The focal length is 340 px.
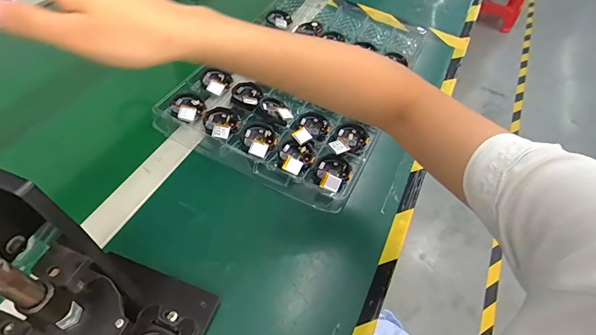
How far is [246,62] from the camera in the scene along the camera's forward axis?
26.3 cm

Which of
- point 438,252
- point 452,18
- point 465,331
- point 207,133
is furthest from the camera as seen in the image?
point 438,252

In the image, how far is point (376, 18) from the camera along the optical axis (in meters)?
0.705

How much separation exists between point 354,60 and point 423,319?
1.063 meters

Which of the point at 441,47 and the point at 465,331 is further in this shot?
the point at 465,331

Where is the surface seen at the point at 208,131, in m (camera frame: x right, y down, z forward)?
(-0.123, -0.050, 0.474)

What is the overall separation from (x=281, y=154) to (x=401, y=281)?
2.799ft

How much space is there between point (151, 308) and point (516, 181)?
0.322 meters

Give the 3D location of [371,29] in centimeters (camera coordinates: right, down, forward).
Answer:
(14.4, -27.0, 67.6)

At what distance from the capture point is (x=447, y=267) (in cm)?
121.9

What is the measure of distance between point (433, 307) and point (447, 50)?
2.665 feet

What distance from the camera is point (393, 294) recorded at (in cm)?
111.5

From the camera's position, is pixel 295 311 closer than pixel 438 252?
Yes

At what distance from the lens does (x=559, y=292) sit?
198 millimetres

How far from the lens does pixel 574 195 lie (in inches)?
8.36

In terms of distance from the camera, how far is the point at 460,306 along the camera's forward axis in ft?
3.715

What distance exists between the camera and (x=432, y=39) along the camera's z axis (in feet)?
2.253

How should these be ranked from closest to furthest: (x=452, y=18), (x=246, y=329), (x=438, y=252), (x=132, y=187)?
(x=246, y=329)
(x=132, y=187)
(x=452, y=18)
(x=438, y=252)

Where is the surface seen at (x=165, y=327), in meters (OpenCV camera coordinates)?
(-0.121, 0.145, 0.313)

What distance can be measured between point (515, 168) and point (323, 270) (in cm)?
22.4

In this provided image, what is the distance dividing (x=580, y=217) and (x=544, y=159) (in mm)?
45

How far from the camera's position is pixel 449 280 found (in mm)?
1196
